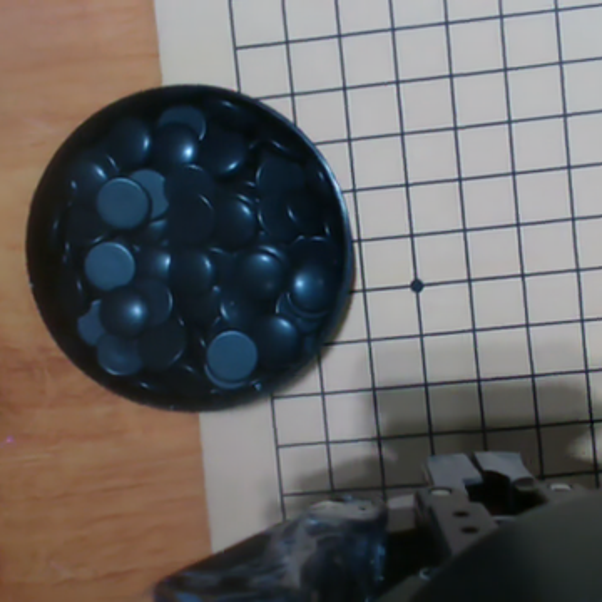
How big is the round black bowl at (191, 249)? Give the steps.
Physical size ~ 13.0 cm
Opposite edges: (115, 103), (260, 391)
Size in pixels = sqrt((260 - 115)**2 + (391 - 103)**2) = 322 px
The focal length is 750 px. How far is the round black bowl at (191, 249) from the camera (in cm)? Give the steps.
Distance = focal length * physical size / size in pixels = 750 * 13.0 / 322 = 30.3 cm
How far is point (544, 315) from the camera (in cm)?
33.7
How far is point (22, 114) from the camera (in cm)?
35.0
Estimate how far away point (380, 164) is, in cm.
33.9
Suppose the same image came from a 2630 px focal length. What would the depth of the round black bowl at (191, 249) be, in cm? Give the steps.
Distance = focal length * physical size / size in pixels = 2630 * 13.0 / 322 = 106.2 cm
